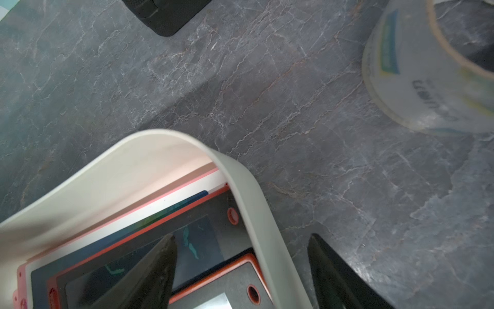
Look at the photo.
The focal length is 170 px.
Given the gripper's current pointing direction, how far ahead of the fingertips is the tablet at x=74, y=251? A rough figure will do. Answer in a sentence. The forward offset of the tablet at x=74, y=251 from the gripper's fingertips along the approach axis is 5 cm.
Say the depth of the tape roll. A rough figure will do. Answer in a sentence. In this image, the depth of the tape roll is roughly 9 cm.
Compared with the jaws, is the tape roll on the left or the right? Answer in a sentence. Compared with the jaws, the tape roll is off to the right.
